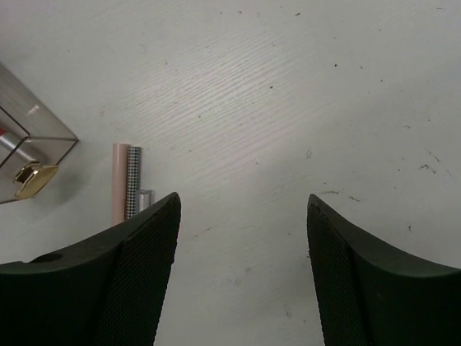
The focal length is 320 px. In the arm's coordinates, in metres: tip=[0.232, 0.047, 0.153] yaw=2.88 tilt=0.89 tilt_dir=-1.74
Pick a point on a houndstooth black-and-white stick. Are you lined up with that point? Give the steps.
Houndstooth black-and-white stick: pixel (134, 152)
Where the gripper would land if it went straight down: (266, 184)
Offset right in the picture ~ -0.120 m
Offset up in the picture ~ 0.027 m
Picture right, in the arm's axes = (cos(yaw), sin(yaw)) = (cos(2.88), sin(2.88)) = (-0.966, 0.259)
Picture up, in the arm's axes = (-sin(yaw), cos(yaw)) = (-0.259, -0.966)
Move = offset right * picture right + offset up * picture up = -0.120 * (-0.966, 0.259) + 0.027 * (-0.259, -0.966) = (0.109, -0.057) m
Target = tip + move = (0.232, 0.047) + (0.109, -0.057) = (0.341, -0.010) m
Distance to move = sqrt(0.109**2 + (-0.057)**2) = 0.123 m
Lined up (within 0.02 m)? 0.123 >= 0.02, so no
